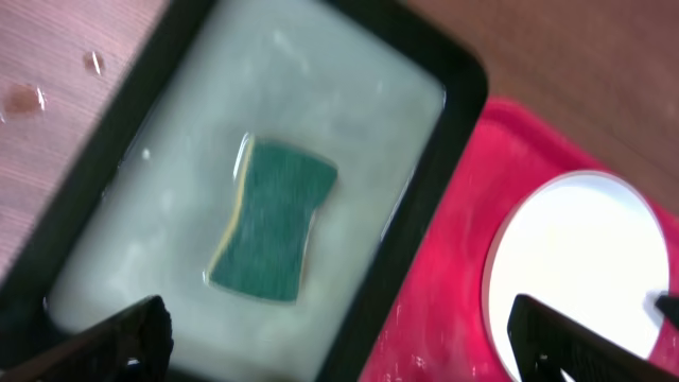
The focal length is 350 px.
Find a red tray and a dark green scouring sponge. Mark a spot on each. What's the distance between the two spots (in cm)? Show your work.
Red tray: at (432, 345), depth ≈ 26.2 cm
Dark green scouring sponge: at (289, 178), depth ≈ 20.3 cm
Offset across the image ≈ 16.0 cm
Depth offset = 26.2 − 20.3 = 5.9 cm
Distance = √(offset across the image² + depth offset²) = √(16.0² + 5.9²) = 17.1 cm
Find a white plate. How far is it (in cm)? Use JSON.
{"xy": [578, 253], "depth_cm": 29.6}
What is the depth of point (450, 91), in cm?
25.4
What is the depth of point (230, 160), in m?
0.220
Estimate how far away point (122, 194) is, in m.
0.202
